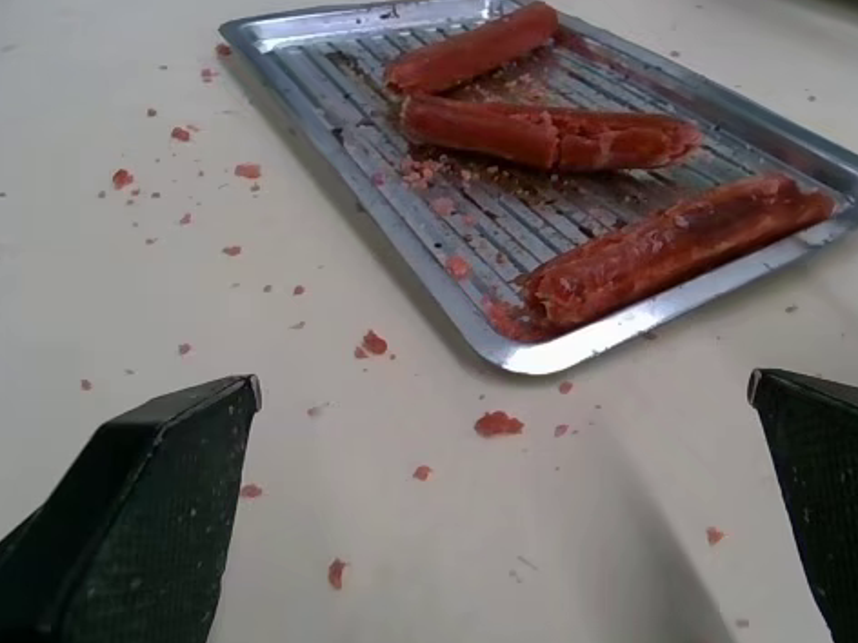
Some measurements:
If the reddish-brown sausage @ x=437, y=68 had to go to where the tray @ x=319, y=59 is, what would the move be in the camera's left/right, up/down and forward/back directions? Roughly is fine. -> Left 0.05 metres, up 0.01 metres, forward 0.03 metres
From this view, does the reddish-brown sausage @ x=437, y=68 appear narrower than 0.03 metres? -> Yep
